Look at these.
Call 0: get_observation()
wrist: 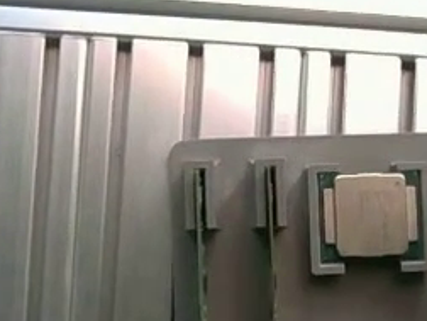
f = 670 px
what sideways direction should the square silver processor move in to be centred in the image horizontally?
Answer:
Left
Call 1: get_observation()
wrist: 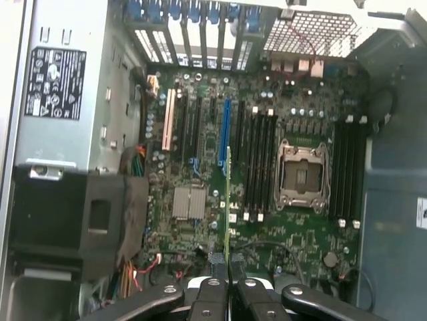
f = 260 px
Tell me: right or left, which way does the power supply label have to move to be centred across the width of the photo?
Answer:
Right
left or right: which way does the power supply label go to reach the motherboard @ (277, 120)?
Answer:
Right
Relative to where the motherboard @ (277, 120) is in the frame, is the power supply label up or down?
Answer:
Up
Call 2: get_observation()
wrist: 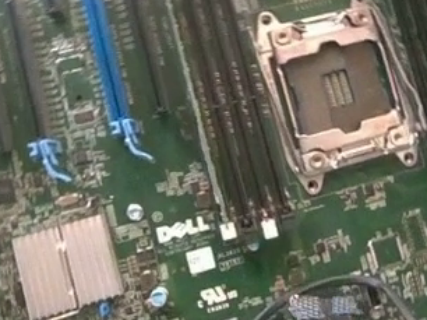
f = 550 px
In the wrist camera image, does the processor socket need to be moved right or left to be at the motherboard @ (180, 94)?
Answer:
Left
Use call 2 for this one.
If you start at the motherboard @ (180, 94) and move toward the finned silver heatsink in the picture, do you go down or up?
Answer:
Down
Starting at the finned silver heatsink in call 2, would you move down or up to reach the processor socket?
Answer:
Up
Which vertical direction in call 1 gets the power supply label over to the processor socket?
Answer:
Down
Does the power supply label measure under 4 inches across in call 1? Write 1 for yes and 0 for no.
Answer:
1
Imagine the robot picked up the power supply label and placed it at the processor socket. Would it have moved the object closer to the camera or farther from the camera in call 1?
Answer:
Farther
